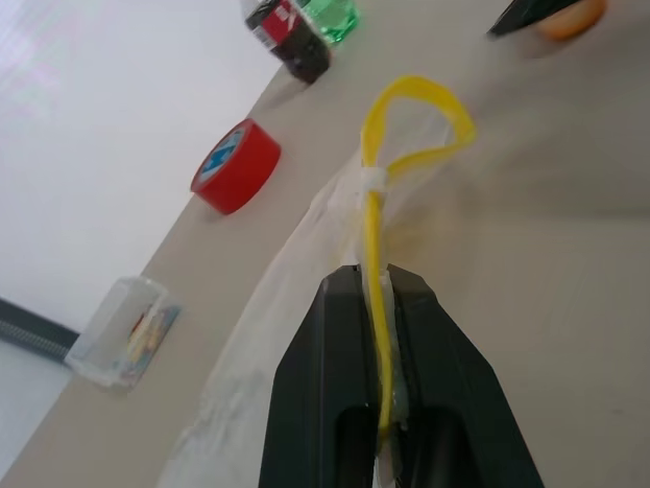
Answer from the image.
What's the distance from my viewpoint to the spot at pixel (x=531, y=70)? Round it. Reply in plain English.

23 cm or so.

How far back from the lens is the spot at pixel (x=281, y=7)? Round it. Reply in plain English.

It's 47 cm away.

From where the camera sits, does the spot at pixel (x=542, y=52) lie nearer than the spot at pixel (x=173, y=335)? Yes or no?

yes

I'm wondering how far the spot at pixel (x=223, y=221) is from the spot at pixel (x=339, y=53). Round it. Reply in plain English.

My estimate is 26 cm.

Please identify which of the spot at pixel (x=339, y=53) and the spot at pixel (x=479, y=375) is nearest the camera. Reply in plain English.

The closer one is the spot at pixel (x=479, y=375).

Quick one: depth of the spot at pixel (x=223, y=221)? Round it. Reply in plain English.

The spot at pixel (x=223, y=221) sits about 47 cm away.

